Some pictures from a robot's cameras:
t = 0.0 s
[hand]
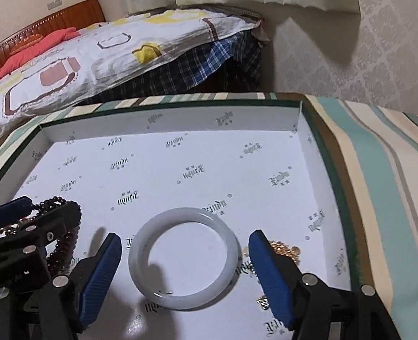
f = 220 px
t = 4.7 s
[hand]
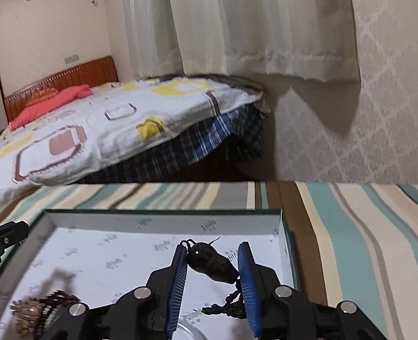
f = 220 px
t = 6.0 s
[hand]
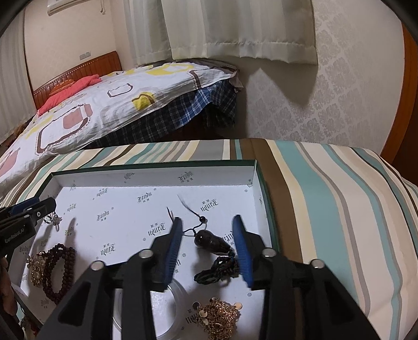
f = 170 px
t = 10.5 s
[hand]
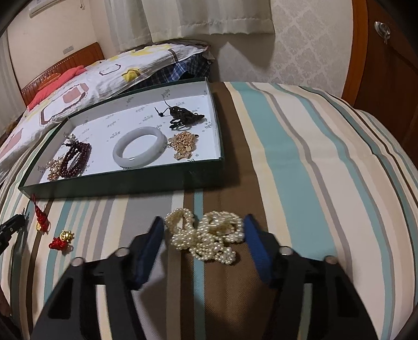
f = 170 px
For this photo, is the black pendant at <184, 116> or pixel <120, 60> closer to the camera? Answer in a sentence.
Checking the black pendant at <184, 116> against pixel <120, 60>, the one with less depth is the black pendant at <184, 116>.
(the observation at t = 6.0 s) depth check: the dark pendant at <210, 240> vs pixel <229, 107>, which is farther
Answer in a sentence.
Of the two, the dark pendant at <210, 240> and pixel <229, 107>, the farther is pixel <229, 107>.
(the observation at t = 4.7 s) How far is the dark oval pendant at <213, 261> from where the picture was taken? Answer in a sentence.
The z-distance from the camera to the dark oval pendant at <213, 261> is 11 cm.
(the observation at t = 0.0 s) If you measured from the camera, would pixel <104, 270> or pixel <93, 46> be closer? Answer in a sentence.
Looking at pixel <104, 270> and pixel <93, 46>, what sits nearer the lens is pixel <104, 270>.
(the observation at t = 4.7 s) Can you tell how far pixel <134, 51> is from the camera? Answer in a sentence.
Relative to the camera, pixel <134, 51> sits at a depth of 137 cm.
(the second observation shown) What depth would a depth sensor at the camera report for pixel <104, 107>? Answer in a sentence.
The camera is separated from pixel <104, 107> by 79 cm.
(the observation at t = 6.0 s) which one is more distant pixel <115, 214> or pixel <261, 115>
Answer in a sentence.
In terms of distance to the camera, between pixel <115, 214> and pixel <261, 115> the larger belongs to pixel <261, 115>.
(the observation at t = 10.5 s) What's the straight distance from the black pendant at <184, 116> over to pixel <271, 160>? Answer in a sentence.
The distance of the black pendant at <184, 116> from pixel <271, 160> is about 13 cm.
